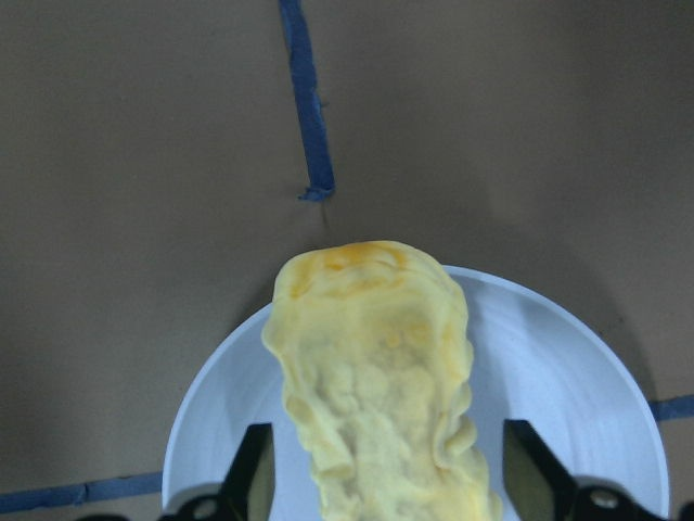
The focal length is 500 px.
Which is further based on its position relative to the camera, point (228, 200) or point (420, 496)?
point (228, 200)

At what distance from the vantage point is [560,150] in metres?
0.22

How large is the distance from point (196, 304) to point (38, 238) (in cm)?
8.0

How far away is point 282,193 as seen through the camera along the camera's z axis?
0.747 feet

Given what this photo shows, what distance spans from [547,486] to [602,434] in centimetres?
10.1

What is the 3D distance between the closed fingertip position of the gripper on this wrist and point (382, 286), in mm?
50

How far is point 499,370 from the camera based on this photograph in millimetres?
223

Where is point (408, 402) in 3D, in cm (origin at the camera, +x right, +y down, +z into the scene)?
(1.9, 4.5, 16.0)

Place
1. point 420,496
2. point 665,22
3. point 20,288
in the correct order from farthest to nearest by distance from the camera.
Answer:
point 20,288
point 665,22
point 420,496

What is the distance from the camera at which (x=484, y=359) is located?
223mm

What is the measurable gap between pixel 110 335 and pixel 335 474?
0.14 metres

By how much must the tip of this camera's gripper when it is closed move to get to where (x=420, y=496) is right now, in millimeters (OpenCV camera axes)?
(11, 18, 1)

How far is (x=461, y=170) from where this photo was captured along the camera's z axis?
22.3 centimetres

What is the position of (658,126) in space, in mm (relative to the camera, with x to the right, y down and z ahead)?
(134, -58, 217)

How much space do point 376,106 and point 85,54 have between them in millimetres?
132

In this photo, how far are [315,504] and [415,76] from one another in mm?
202

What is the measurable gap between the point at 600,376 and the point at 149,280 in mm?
203

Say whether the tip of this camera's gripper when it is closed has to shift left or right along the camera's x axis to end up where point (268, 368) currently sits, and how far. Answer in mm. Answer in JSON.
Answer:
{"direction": "left", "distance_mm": 48}

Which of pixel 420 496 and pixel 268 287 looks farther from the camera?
pixel 268 287

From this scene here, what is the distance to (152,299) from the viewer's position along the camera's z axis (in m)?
0.24

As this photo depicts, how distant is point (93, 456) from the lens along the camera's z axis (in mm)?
247

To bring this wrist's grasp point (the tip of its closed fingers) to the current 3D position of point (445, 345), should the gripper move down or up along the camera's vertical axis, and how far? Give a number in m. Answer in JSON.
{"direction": "up", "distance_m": 0.030}

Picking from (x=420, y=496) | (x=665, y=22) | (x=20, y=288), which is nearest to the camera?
(x=420, y=496)

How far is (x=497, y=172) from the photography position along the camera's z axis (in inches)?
8.74

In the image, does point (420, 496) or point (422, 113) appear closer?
point (420, 496)

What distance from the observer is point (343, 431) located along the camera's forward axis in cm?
16.2

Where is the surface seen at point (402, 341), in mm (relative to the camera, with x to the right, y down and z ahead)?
(17, 26, 161)
